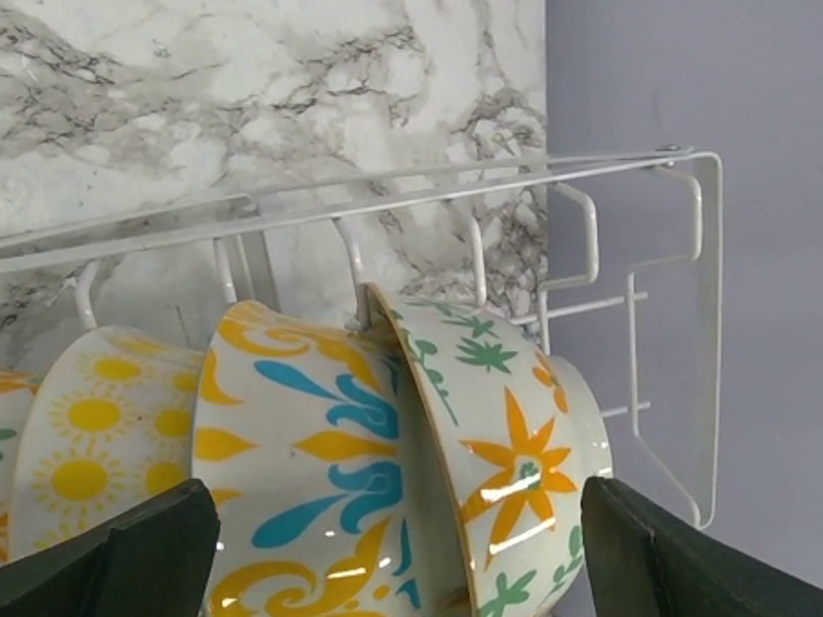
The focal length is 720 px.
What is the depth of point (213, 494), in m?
0.150
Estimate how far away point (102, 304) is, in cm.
28.7
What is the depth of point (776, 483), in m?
0.583
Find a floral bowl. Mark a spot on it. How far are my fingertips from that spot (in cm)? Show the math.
Where the fingertips would meet: pixel (396, 493), depth ≈ 14.9 cm
Floral bowl: pixel (312, 603), depth ≈ 15.8 cm
Forward = object depth - fingertip depth = 15.8 - 14.9 = 0.9 cm
Right of the fingertips ≈ -1.9 cm
Down from the fingertips ≈ 2.6 cm
Distance = √(forward² + right² + down²) = √(0.9² + (-1.9)² + 2.6²) = 3.3 cm
